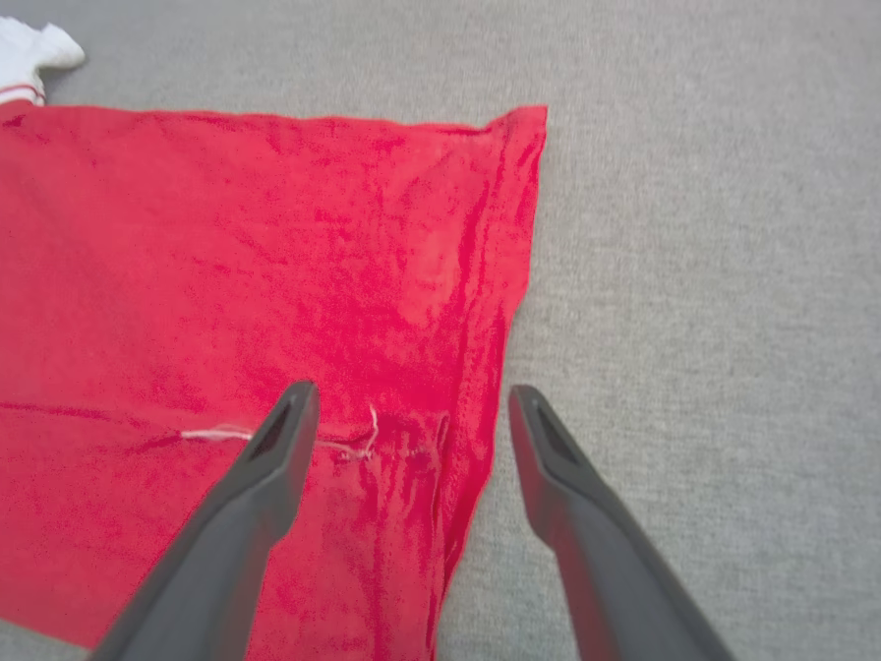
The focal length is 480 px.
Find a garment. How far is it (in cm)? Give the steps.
Position in the image: (209, 267)
Edge pixels: (82, 645), (168, 112)
Size in the image = √((168 − 82)² + (645 − 112)²) = 540 px
Actual size ≈ 23.8 cm
Distance = focal length × actual size ÷ size in the image = 480 × 23.8 ÷ 540 = 21.2 cm
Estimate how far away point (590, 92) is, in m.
0.219
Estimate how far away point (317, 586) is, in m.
0.149
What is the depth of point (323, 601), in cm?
14.8
